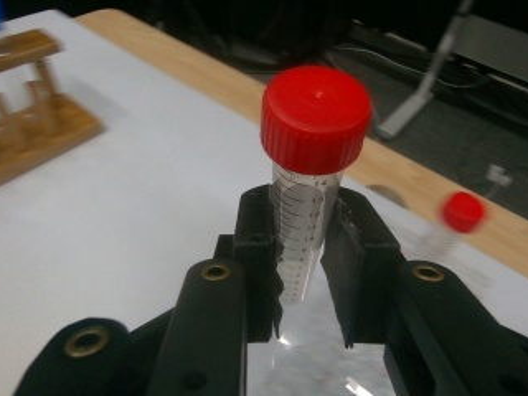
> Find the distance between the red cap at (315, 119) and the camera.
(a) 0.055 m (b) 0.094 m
(a)
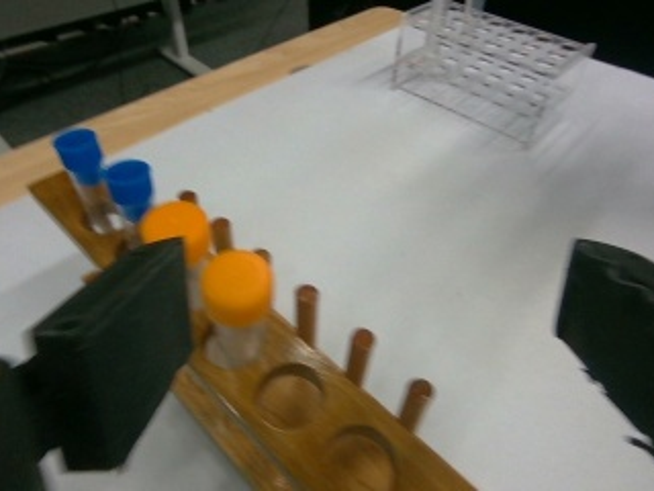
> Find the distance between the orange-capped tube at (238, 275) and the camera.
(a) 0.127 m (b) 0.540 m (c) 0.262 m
(a)
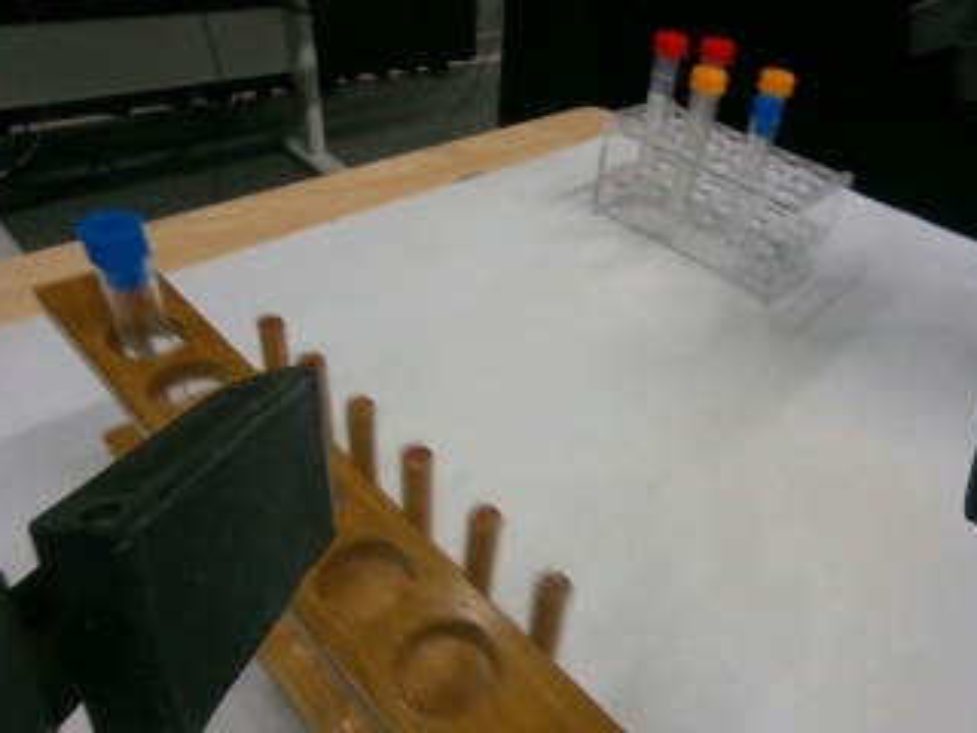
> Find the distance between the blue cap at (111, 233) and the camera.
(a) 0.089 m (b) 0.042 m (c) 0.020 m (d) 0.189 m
(d)
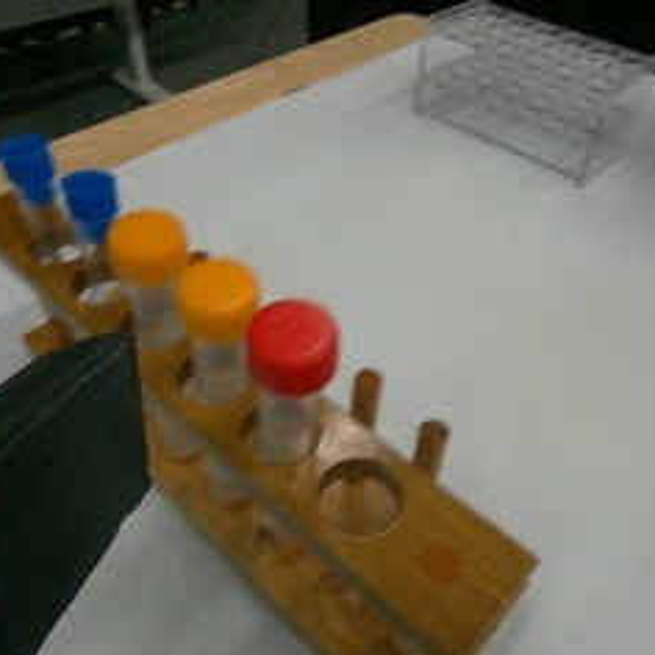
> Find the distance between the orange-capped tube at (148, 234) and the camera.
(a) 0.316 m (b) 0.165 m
(b)
